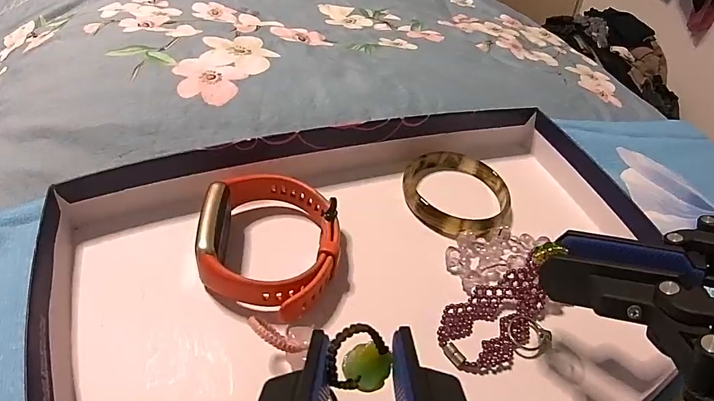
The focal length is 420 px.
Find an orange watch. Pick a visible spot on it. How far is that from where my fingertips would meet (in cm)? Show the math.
Where the fingertips would meet: pixel (358, 344), depth ≈ 13.1 cm
Orange watch: pixel (292, 294), depth ≈ 16.2 cm
Ahead = object depth − fingertip depth = 16.2 − 13.1 = 3.1 cm
Right of the fingertips ≈ -2.6 cm
Down from the fingertips ≈ -1.1 cm
Total distance = √(ahead² + right² + down²) = √(3.1² + (-2.6)² + (-1.1)²) = 4.2 cm
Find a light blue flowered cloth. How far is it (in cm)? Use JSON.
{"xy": [390, 42], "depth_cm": 59.8}
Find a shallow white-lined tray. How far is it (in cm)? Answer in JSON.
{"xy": [167, 359], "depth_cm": 14.9}
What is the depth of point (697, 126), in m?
1.181
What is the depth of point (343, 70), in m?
0.459
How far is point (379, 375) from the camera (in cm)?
12.0
